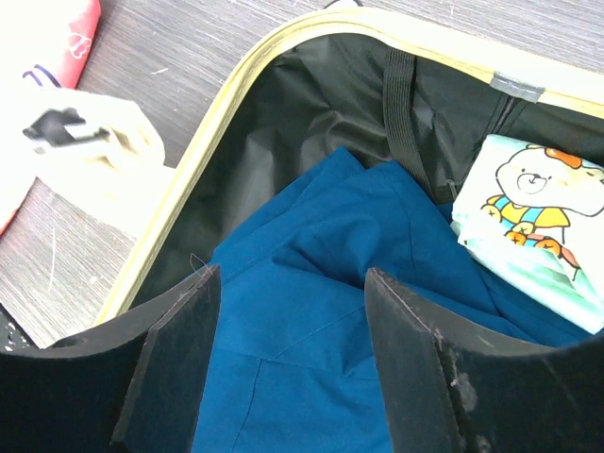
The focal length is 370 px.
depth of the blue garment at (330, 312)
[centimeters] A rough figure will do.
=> 26 centimeters.
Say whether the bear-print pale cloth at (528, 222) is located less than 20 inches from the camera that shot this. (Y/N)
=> Y.
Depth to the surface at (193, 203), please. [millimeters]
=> 317 millimeters.
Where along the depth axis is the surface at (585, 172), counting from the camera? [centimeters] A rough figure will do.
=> 25 centimeters.
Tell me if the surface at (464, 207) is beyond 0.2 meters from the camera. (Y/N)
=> Y.
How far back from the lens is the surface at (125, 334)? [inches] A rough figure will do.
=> 3 inches.
